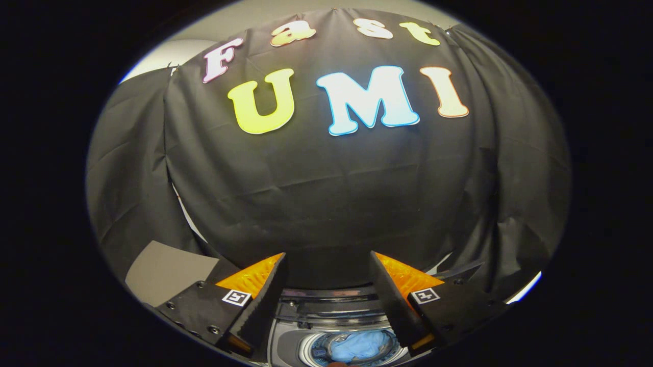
How far into the scene is point (x=227, y=196), counting from the camera?
A. 695 mm
B. 356 mm
C. 1360 mm
-> A
How far into the scene is point (x=364, y=100), counting from the camera?
A. 515 mm
B. 789 mm
-> A
Report the depth value at point (x=449, y=235).
A. 348 mm
B. 729 mm
C. 1527 mm
D. 3198 mm
-> B
